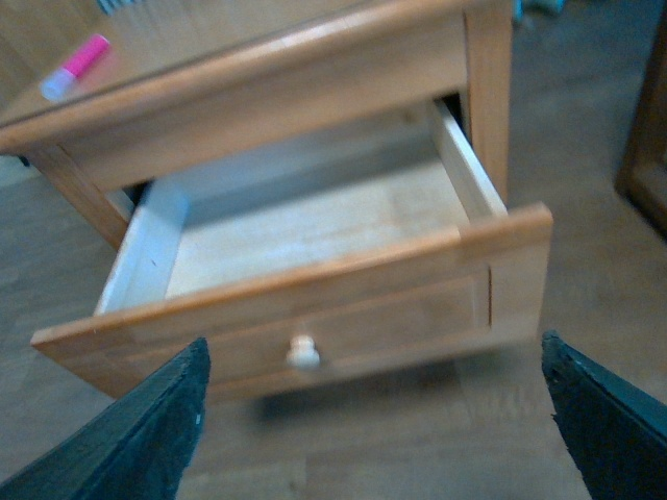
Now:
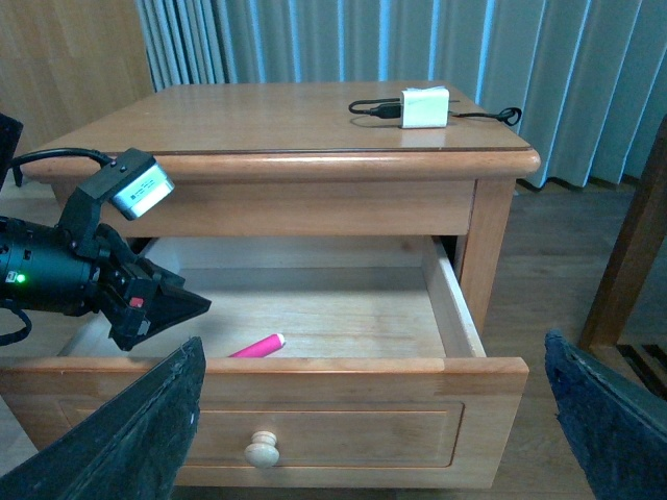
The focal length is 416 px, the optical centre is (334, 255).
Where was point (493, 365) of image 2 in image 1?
[512, 220]
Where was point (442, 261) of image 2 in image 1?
[448, 123]
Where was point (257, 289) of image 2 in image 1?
[268, 203]
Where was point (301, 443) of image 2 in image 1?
[339, 339]
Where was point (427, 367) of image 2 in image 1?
[442, 240]
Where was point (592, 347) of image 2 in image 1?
[635, 171]
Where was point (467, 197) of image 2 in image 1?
[458, 39]
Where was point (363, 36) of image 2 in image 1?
out of view
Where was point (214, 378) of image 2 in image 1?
[234, 302]
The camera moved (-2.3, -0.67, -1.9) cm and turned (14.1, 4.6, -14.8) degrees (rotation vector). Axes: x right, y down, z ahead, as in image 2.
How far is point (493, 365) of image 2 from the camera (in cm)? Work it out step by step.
Same point in image 1: (512, 220)
Lens distortion: small
With the camera's turn undone = (512, 220) rotated by (-14.1, -4.6, 14.8) degrees = (467, 364)
Parallax in x = 467 − 493 = -26 px
Pixels from centre = 467 − 334 = 133 px
Depth = (focal length × move right − pixels from centre × move ahead) / parallax = (416 × (-2.3) − 133 × (-1.9)) / (-26) = (-956.8 − (-252.7)) / (-26) = -704.1 / (-26) = 27.1 cm
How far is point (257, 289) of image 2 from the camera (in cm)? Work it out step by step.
Same point in image 1: (268, 203)
Lens distortion: small
With the camera's turn undone = (268, 203) rotated by (-14.1, -4.6, 14.8) degrees = (236, 285)
Parallax in x = 236 − 257 = -21 px
Pixels from centre = 236 − 334 = -98 px
Depth = (focal length × move right − pixels from centre × move ahead) / parallax = (416 × (-2.3) − (-98) × (-1.9)) / (-21) = (-956.8 − 186.2) / (-21) = -1143 / (-21) = 54.4 cm
